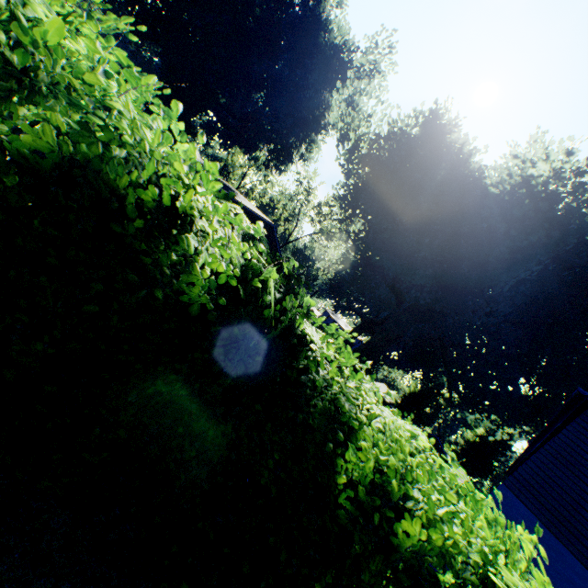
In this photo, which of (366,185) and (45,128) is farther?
(366,185)

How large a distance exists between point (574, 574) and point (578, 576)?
6cm

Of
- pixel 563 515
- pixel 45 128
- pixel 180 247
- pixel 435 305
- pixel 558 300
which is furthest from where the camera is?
pixel 435 305

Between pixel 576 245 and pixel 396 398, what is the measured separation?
50.2 meters

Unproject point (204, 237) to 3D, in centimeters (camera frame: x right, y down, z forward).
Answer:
(-46, -29, 152)

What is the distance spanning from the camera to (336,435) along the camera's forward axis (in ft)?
5.98

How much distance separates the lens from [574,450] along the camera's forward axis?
7973 mm

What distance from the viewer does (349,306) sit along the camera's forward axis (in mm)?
60188

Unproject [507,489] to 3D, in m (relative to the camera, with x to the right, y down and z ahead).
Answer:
(5.89, 5.39, 8.11)

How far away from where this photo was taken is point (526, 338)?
17031mm

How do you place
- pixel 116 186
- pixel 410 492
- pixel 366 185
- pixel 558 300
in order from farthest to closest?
1. pixel 366 185
2. pixel 558 300
3. pixel 410 492
4. pixel 116 186

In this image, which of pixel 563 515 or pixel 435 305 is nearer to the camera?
pixel 563 515

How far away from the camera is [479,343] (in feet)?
70.6

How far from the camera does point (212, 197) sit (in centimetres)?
150

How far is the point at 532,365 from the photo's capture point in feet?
54.0

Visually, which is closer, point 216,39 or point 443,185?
point 443,185

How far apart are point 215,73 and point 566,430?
38.0 m

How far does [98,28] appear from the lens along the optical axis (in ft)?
3.34

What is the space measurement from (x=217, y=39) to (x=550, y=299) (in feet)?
110

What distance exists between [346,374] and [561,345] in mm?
18273

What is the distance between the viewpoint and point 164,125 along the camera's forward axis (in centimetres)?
194

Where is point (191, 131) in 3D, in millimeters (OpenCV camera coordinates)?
(-10758, -17029, 30875)

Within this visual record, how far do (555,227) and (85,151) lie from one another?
773 inches
